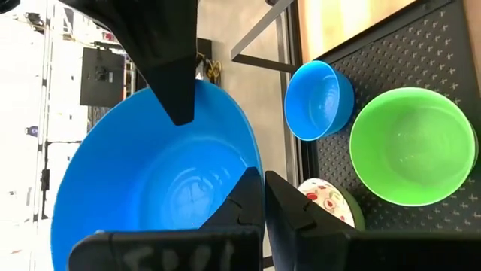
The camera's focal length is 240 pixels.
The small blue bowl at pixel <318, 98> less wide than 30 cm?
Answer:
yes
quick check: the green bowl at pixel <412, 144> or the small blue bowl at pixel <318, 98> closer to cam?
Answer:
the green bowl
